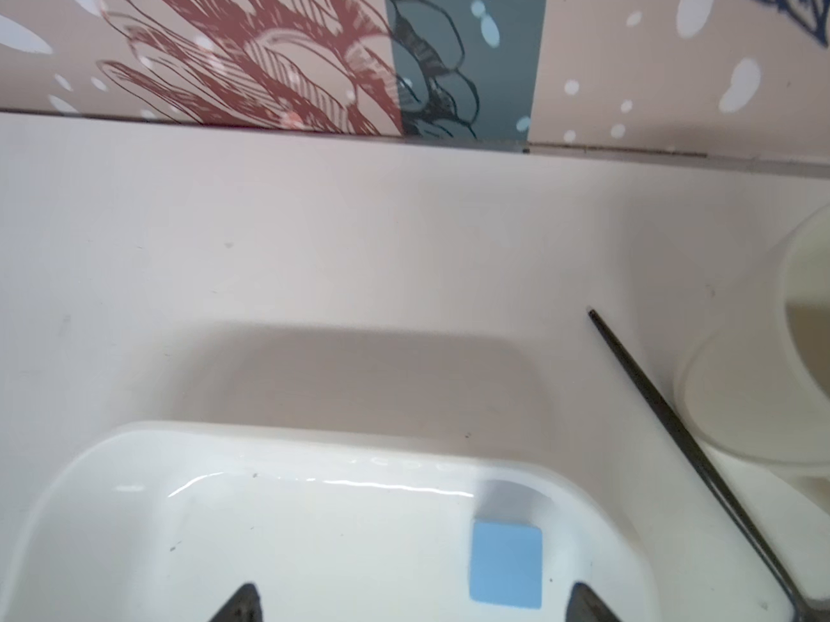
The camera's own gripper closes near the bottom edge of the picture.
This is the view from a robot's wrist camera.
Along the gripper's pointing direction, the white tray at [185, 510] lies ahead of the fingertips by 4 inches.
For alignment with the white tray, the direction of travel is left.
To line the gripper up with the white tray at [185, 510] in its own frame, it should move 5 inches left and 3 inches down.
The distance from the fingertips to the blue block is 4 inches.
